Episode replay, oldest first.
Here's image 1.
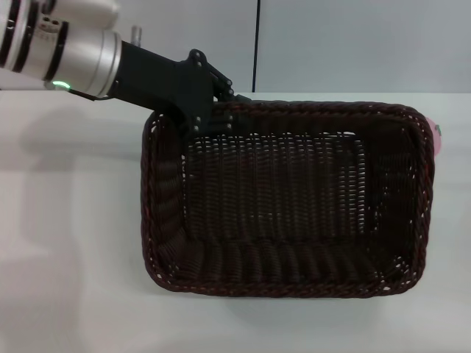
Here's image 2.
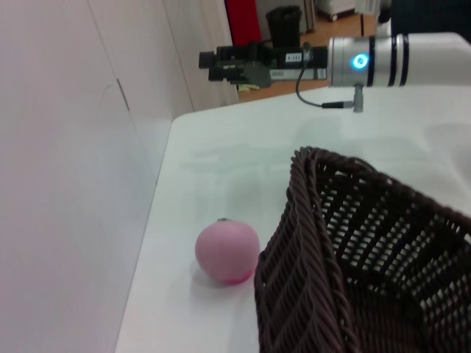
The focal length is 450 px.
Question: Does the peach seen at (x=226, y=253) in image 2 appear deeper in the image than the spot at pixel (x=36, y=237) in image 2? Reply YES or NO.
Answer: YES.

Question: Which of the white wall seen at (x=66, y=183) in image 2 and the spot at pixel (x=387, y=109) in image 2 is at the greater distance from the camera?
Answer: The spot at pixel (x=387, y=109) in image 2.

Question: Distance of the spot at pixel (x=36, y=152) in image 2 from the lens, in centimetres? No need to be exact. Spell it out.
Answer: Thirty-four centimetres.

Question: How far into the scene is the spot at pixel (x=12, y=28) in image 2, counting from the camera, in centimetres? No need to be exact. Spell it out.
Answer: Thirty-three centimetres.

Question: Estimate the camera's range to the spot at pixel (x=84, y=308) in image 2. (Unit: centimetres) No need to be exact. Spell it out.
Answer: Thirty-seven centimetres.

